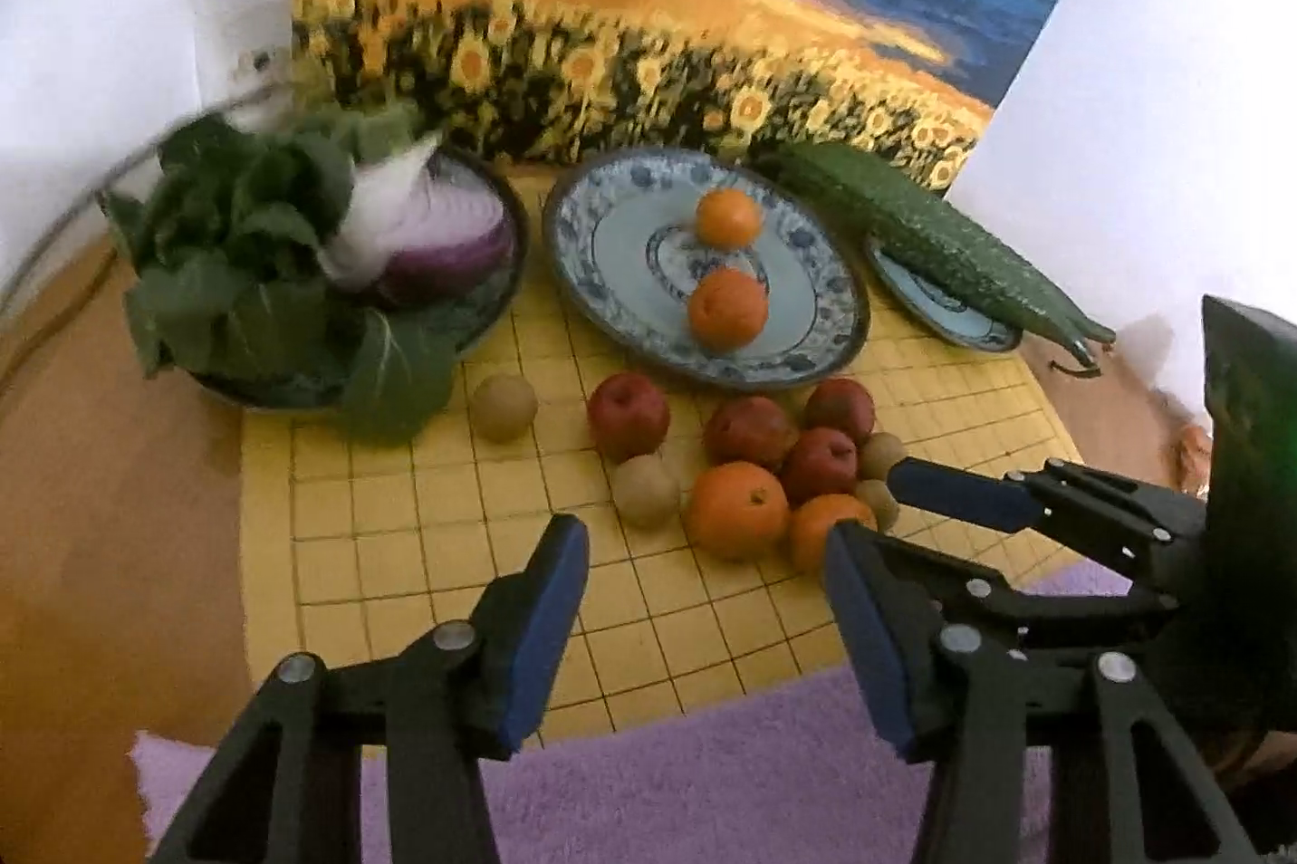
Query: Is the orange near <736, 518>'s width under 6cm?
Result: Yes.
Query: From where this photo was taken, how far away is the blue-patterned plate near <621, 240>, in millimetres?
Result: 276
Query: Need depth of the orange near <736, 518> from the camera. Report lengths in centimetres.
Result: 18.4
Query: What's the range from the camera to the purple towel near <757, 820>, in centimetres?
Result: 13.9
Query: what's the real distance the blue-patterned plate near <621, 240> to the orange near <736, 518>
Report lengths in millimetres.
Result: 160
